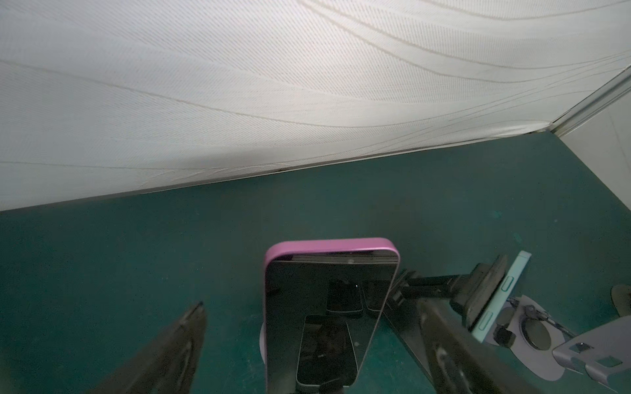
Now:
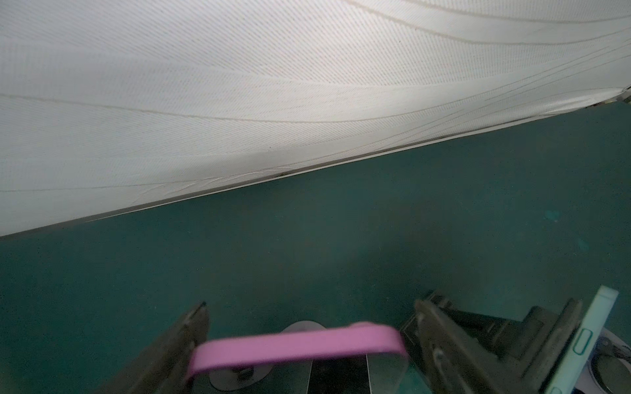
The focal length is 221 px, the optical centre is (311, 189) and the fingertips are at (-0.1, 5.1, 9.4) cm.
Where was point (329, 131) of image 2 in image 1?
[326, 134]
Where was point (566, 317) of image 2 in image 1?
[496, 265]
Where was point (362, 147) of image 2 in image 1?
[351, 151]
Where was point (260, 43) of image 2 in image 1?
[285, 57]
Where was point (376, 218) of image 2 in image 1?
[361, 211]
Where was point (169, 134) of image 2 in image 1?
[194, 123]
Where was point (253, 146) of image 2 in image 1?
[260, 141]
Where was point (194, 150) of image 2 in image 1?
[210, 140]
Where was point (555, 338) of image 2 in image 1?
[489, 277]
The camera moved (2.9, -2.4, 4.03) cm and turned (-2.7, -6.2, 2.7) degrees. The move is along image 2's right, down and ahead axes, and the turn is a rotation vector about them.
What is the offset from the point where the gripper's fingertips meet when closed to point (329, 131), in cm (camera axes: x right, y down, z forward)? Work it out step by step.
Same point in image 1: (326, 134)
Lens distortion: small
Without the rotation = (326, 134) rotated by (2.7, 6.2, -2.7) degrees = (348, 121)
Shift in x = 348 - 329 = 19 px
Pixels from centre = 348 - 311 = 37 px
Depth = (focal length × move right - pixels from centre × move ahead) / shift = (221 × 2.9 - 37 × 4.03) / 19 = (640.9 - 149.11) / 19 = 491.79 / 19 = 25.9 cm
Right of the camera ≈ 2.1 cm
Down from the camera ≈ -6.4 cm
From the fingertips = (right, down, depth) - fingertips = (2.1, -6.4, 25.9) - (-0.1, 5.1, 9.4) = (2.2, -11.5, 16.5) cm
Between the fingers? no
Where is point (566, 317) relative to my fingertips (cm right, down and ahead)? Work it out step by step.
Same point in image 1: (496, 265)
Lens distortion: small
Without the rotation = (496, 265) rotated by (2.7, 6.2, -2.7) degrees = (541, 251)
Shift in y = 251 - 317 = -66 px
Pixels from centre = 251 - 189 = 62 px
Depth = (focal length × move down - pixels from centre × move ahead) / shift = (221 × (-2.4) - 62 × 4.03) / (-66) = (-530.4 - 249.86) / (-66) = -780.26 / (-66) = 11.8 cm
Right of the camera ≈ 13.6 cm
Down from the camera ≈ 6.4 cm
From the fingertips = (right, down, depth) - fingertips = (13.6, 6.4, 11.8) - (-0.1, 5.1, 9.4) = (13.7, 1.3, 2.4) cm
Between the fingers? no
